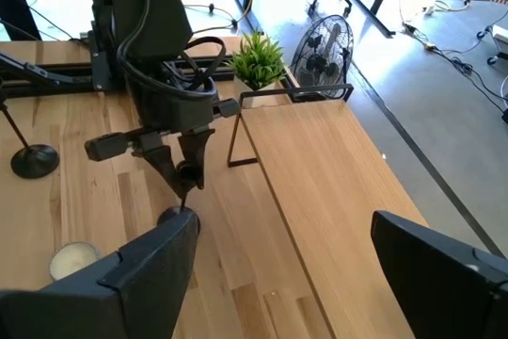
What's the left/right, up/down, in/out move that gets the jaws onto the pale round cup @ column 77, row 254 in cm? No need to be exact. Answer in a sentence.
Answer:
Head 27 cm to the left, 20 cm down and 25 cm forward.
